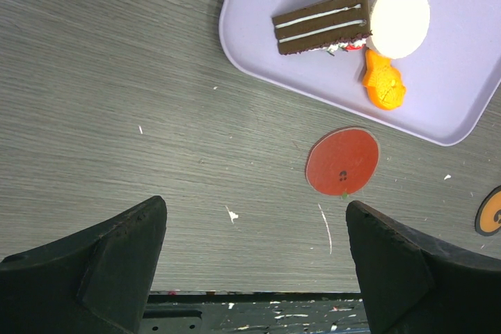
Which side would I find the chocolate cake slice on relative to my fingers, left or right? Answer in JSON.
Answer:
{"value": "right"}
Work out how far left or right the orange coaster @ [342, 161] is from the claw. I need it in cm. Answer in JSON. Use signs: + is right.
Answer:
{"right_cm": 9.1}
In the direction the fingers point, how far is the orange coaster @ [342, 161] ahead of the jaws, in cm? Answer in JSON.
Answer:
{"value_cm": 12.8}
